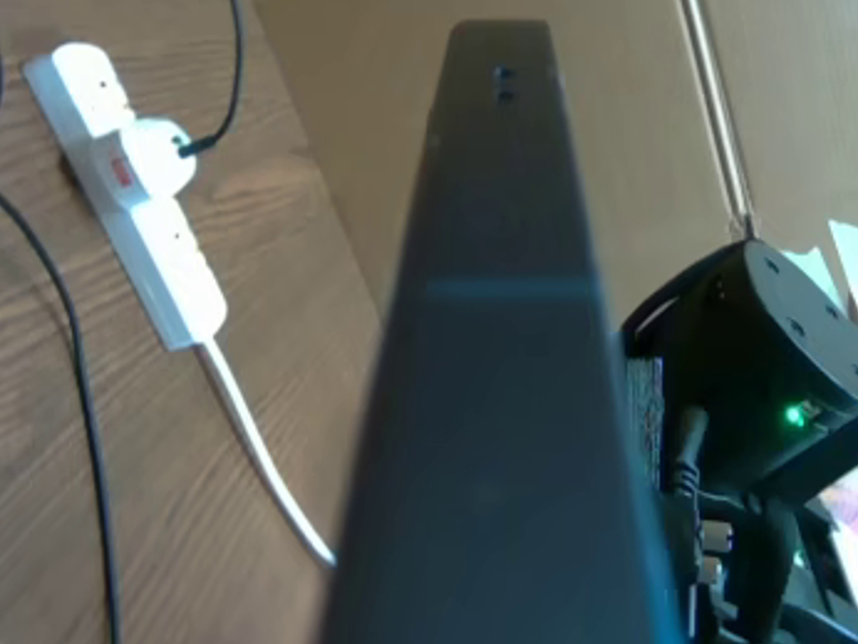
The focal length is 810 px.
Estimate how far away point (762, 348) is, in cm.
21.1
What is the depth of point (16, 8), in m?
0.50
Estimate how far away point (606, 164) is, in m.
0.91
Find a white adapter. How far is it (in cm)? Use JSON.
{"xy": [122, 149], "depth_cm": 48.4}
